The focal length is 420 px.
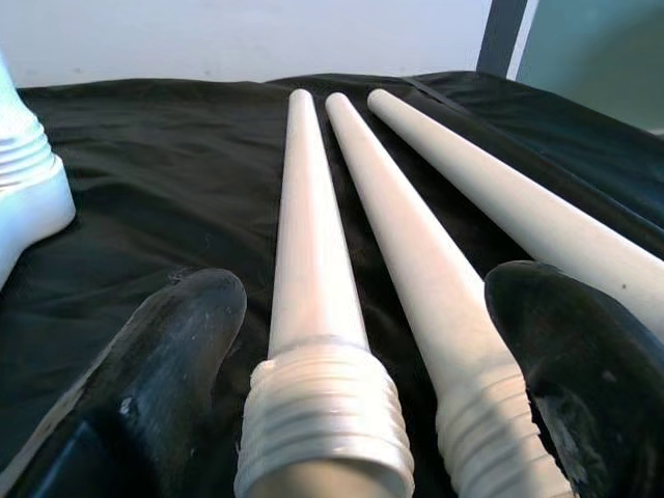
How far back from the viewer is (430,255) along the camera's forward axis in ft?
0.586

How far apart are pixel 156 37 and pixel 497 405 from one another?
551 millimetres

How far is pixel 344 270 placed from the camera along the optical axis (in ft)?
0.577

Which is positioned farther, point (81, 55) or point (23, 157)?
point (81, 55)

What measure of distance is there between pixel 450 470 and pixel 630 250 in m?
0.131

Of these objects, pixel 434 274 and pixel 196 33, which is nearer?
pixel 434 274

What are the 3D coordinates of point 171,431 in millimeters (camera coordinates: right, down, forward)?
(-25, 30, 65)

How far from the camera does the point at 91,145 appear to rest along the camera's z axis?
327 millimetres

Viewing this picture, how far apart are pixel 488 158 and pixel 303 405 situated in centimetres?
21.5

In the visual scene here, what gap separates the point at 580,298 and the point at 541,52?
2.691 feet

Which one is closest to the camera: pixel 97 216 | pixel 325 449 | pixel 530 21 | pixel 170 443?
pixel 170 443

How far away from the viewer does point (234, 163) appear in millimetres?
313

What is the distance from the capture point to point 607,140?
386 millimetres

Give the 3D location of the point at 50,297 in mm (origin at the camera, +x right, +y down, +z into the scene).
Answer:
(-124, 26, 182)

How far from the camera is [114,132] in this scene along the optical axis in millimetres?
355

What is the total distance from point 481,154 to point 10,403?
10.60 inches

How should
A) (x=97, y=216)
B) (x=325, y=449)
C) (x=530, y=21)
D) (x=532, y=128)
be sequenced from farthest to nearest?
(x=530, y=21) → (x=532, y=128) → (x=97, y=216) → (x=325, y=449)

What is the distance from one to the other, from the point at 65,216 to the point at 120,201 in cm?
3.2

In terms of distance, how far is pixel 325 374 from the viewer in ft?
0.368

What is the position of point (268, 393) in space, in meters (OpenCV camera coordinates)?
(-0.017, 0.042, 0.112)

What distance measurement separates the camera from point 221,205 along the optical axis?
0.826ft

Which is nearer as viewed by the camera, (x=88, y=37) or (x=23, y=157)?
(x=23, y=157)

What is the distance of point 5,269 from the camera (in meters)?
0.193
